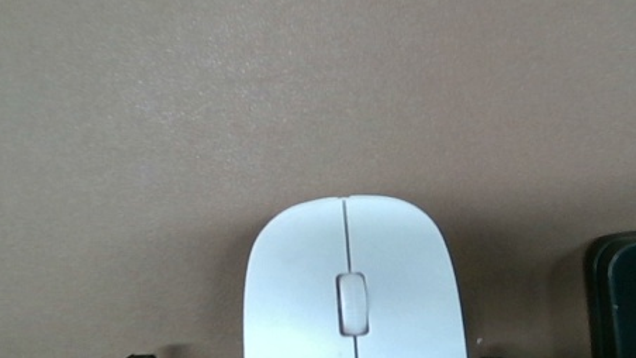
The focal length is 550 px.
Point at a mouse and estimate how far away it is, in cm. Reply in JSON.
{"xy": [356, 354], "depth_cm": 13.9}
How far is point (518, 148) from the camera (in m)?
0.163
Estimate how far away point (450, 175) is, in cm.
16.2
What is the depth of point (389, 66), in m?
0.161
